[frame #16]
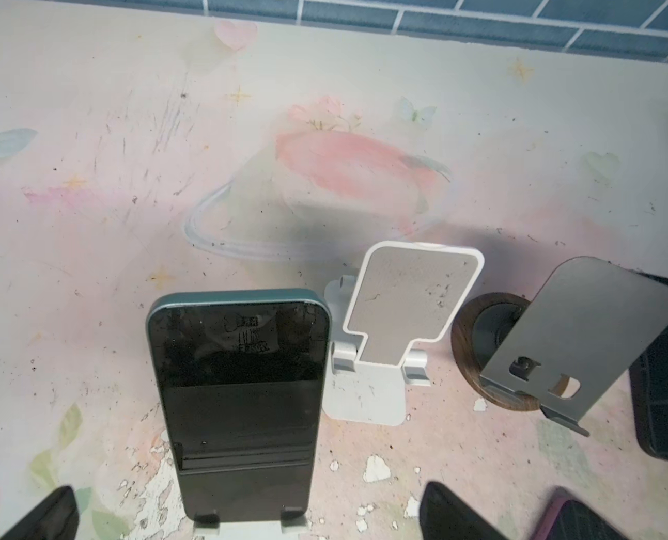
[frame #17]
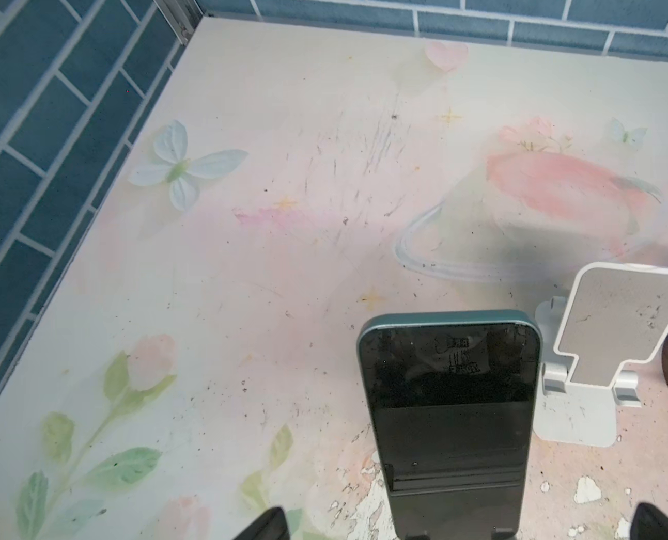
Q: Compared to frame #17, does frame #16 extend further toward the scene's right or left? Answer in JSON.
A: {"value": "right"}
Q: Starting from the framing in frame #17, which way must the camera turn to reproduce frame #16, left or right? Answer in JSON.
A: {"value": "right"}
